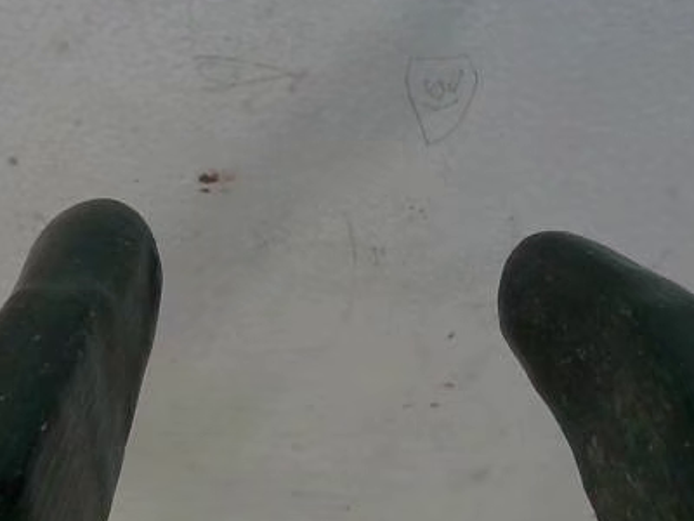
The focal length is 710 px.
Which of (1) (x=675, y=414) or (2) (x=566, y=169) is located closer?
(1) (x=675, y=414)

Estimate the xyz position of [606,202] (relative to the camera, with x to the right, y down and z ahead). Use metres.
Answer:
(0.123, -0.028, 0.343)

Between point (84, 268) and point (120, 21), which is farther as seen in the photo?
point (120, 21)

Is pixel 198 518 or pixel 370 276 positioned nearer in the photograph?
pixel 370 276

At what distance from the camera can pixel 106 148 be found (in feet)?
1.061

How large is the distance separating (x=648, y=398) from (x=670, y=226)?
0.307 m

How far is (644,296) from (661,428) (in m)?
0.016

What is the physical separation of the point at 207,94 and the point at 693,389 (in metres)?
0.271

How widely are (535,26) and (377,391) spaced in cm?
22.8

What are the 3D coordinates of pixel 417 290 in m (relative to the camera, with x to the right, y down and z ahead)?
(0.037, 0.016, 0.379)

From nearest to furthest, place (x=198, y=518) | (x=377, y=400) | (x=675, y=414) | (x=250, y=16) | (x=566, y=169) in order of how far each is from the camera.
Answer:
(x=675, y=414) < (x=250, y=16) < (x=566, y=169) < (x=377, y=400) < (x=198, y=518)

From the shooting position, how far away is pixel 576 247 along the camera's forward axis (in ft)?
0.318

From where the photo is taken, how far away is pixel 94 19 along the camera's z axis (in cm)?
28.5

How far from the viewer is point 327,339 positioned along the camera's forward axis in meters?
0.401

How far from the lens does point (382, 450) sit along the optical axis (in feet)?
1.507

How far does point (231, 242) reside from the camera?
1.178 feet

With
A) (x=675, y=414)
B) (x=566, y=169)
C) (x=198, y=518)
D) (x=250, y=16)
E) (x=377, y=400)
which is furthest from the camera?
(x=198, y=518)

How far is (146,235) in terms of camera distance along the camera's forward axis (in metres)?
0.098

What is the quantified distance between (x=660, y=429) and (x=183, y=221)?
0.304 meters

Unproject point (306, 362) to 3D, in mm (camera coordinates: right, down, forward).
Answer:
(-24, 59, 412)

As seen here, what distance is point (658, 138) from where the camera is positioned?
12.66 inches

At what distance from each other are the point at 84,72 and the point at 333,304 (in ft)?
0.572

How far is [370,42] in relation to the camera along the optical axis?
0.963 feet
